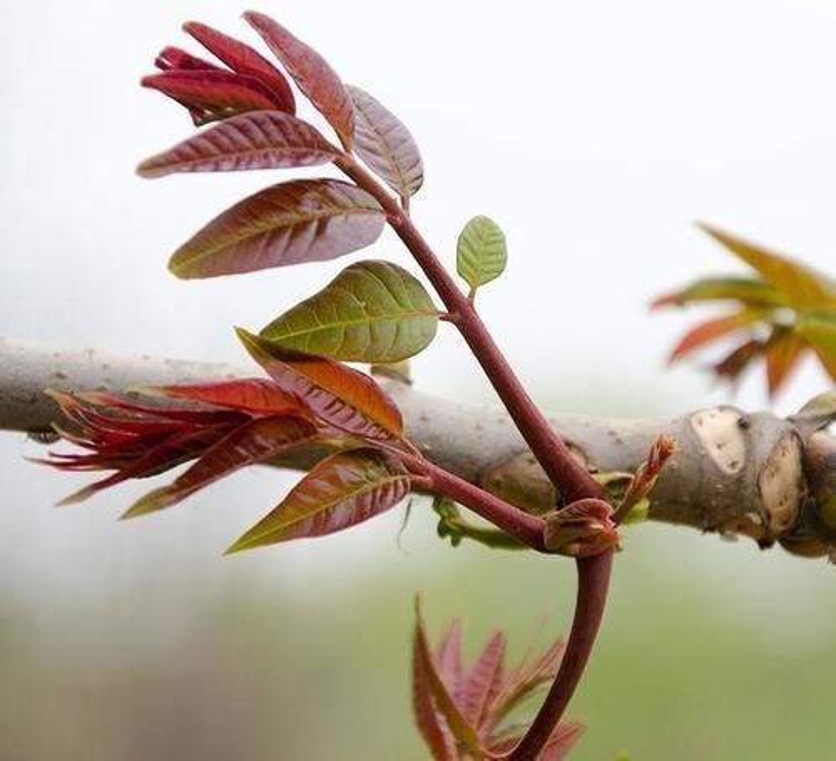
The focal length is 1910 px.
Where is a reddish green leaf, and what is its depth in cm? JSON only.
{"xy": [283, 229], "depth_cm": 43.4}
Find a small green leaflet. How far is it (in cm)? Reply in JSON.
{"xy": [360, 316], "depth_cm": 44.2}
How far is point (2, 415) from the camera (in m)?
0.511
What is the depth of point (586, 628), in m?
0.449
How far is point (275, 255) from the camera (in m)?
0.430
